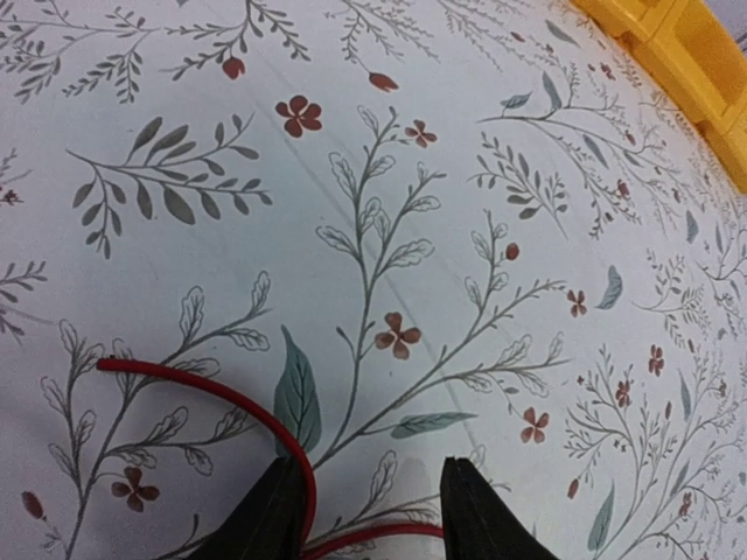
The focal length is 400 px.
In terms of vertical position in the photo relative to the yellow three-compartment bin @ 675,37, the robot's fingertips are further down.
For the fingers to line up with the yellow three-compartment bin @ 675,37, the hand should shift 24.4 cm right.
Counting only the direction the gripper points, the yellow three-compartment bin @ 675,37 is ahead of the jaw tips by 21.4 cm.
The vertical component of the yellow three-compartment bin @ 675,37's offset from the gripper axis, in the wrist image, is 16.7 cm up.
